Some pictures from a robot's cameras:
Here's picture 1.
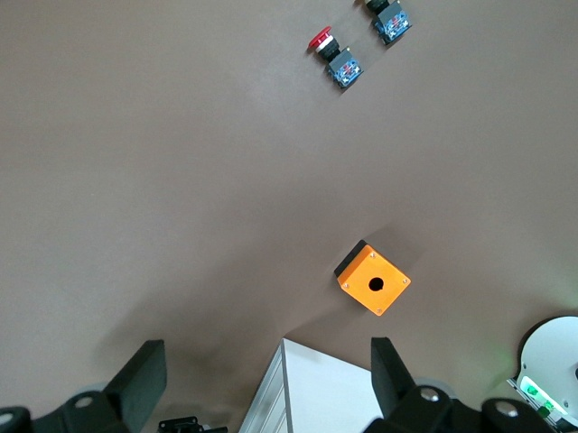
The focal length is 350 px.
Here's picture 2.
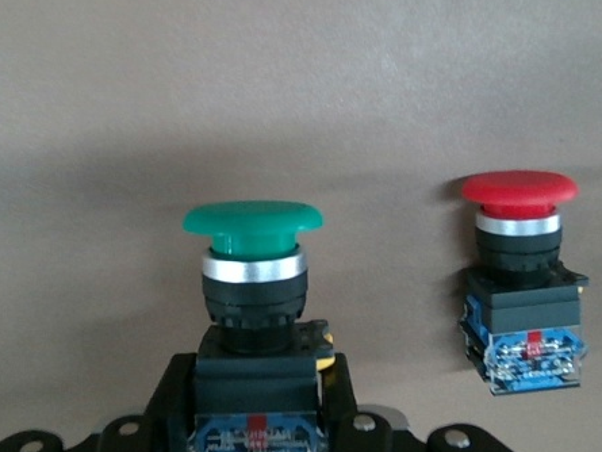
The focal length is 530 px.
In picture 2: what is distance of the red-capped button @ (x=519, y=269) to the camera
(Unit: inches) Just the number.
7.3
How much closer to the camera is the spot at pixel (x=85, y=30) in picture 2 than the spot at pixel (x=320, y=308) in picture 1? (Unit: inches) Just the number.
15.3
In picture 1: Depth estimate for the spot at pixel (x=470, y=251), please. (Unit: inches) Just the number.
22.2
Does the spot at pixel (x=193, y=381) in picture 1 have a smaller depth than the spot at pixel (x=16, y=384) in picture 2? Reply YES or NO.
NO
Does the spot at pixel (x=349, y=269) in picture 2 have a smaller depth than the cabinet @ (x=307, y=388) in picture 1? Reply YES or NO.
YES
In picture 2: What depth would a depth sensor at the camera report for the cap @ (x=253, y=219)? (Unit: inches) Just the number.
5.6
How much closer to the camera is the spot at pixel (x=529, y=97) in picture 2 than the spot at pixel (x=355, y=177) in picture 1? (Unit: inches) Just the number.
13.1
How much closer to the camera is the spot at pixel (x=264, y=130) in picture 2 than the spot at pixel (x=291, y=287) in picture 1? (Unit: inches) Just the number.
14.5
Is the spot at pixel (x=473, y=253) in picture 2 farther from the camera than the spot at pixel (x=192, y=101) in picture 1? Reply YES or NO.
NO
